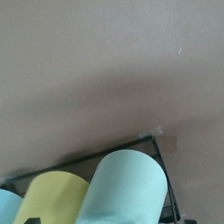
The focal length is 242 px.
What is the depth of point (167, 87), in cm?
29.1
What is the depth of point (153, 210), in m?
0.192
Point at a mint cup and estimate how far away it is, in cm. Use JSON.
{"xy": [123, 208], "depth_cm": 17.4}
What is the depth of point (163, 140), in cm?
31.4
